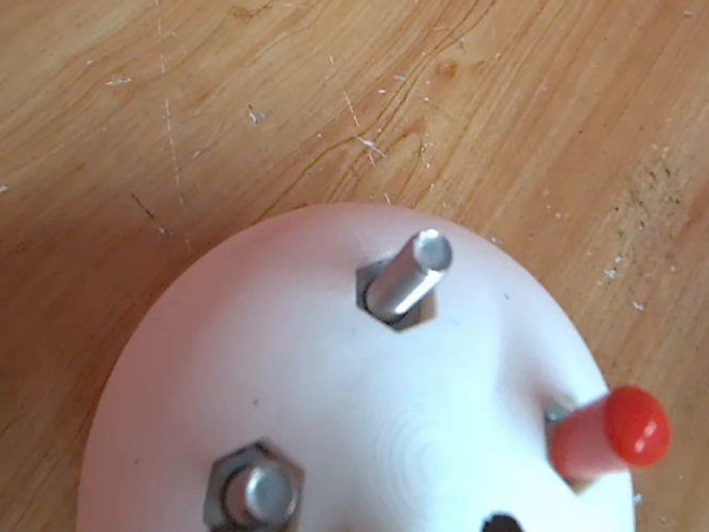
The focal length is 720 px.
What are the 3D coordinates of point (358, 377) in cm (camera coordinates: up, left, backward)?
(-1.7, -0.1, -12.9)

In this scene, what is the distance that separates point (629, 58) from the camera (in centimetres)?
30.9

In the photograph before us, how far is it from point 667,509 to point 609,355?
4.9 centimetres

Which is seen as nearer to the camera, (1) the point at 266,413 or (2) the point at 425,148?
(1) the point at 266,413

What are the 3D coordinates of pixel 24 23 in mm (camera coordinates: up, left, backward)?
(82, 118, -251)

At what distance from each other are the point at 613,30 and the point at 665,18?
30 millimetres

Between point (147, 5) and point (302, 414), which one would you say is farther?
point (147, 5)

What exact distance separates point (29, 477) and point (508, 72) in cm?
21.6

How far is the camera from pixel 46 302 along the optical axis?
0.751 feet

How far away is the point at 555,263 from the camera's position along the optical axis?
0.895ft

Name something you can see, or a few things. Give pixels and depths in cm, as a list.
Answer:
- smooth white dome (348, 394): 12.7 cm

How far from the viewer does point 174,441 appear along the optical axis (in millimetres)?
131

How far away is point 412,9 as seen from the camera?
29.0 cm

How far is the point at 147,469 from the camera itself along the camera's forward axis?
132mm

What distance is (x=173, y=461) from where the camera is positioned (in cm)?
13.0

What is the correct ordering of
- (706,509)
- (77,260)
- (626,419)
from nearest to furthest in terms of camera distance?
1. (626,419)
2. (77,260)
3. (706,509)

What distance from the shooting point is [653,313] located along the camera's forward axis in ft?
0.91

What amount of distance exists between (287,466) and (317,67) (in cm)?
18.0
